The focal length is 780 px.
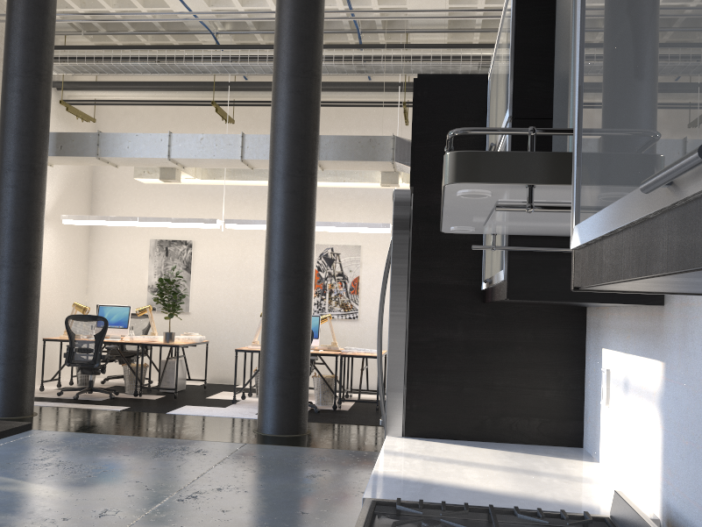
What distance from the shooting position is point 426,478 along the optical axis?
2082 millimetres

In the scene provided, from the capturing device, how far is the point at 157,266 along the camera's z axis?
42.0 ft

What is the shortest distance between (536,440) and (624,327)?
698 millimetres

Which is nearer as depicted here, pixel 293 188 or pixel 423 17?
pixel 293 188

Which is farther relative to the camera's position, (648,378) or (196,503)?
(196,503)

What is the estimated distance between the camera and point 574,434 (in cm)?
268

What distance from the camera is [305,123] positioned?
812 cm

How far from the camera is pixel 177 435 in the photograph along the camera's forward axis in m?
7.66

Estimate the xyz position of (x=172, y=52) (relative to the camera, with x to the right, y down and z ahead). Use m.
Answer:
(-2.56, -3.03, 11.12)

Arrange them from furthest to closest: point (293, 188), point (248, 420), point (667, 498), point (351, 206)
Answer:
point (351, 206)
point (248, 420)
point (293, 188)
point (667, 498)

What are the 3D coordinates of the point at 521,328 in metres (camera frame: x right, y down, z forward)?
(0.59, 0.23, 2.72)

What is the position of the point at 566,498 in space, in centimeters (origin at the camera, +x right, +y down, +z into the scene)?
(53, 58, 192)

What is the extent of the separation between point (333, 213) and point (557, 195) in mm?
11412

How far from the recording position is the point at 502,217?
1.46 metres

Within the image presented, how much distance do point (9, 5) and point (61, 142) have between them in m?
1.61

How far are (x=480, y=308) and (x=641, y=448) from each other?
2.93 feet

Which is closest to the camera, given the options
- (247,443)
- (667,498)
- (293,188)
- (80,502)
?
(667,498)

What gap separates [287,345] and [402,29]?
503cm

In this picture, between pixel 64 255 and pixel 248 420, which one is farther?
pixel 64 255

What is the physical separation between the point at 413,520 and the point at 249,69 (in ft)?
32.7

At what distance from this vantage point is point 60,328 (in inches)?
475

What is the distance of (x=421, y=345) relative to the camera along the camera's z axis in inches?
109

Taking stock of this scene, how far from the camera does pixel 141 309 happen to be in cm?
1137
